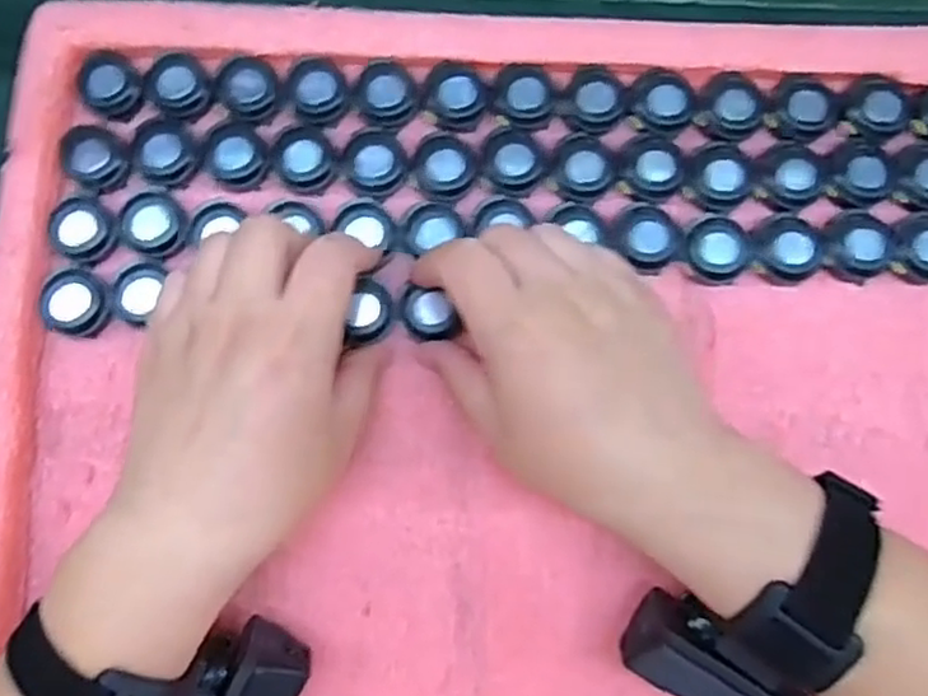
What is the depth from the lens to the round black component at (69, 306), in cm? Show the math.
Edge pixels: (39, 303), (107, 303)
Real span across the view: about 2.9 cm
Span in the image = 107 - 39 = 68 px
Focal length: about 830 px
Depth = focal length * real span / span in the image = 830 * 2.9 / 68 = 35.4 cm
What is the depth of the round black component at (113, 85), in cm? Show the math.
Edge pixels: (109, 51), (109, 119)
Real span across the view: about 3.0 cm
Span in the image = 119 - 51 = 68 px
Depth = focal length * real span / span in the image = 830 * 3.0 / 68 = 36.6 cm
